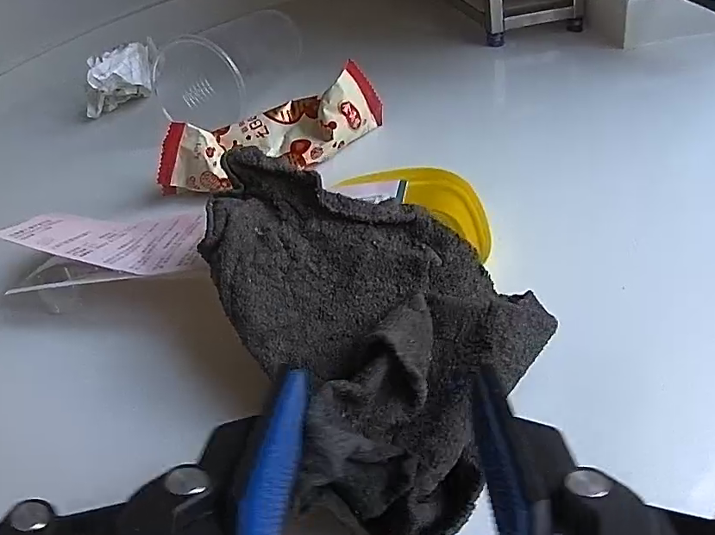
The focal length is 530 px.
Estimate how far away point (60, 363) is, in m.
0.199
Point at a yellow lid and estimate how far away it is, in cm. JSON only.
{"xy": [433, 188], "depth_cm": 21.9}
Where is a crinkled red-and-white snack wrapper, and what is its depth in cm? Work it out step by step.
Position in the image: (308, 129)
Opposite edges: (157, 174), (378, 97)
Apparent size = √((378 − 157)² + (174 − 97)²) = 234 px
Physical size ≈ 12.1 cm
Distance = focal length × physical size ÷ apparent size = 530 × 12.1 ÷ 234 = 27.4 cm
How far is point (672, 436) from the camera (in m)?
0.145
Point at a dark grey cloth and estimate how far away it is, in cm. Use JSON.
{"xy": [371, 296], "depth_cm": 14.4}
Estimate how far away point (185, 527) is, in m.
0.069
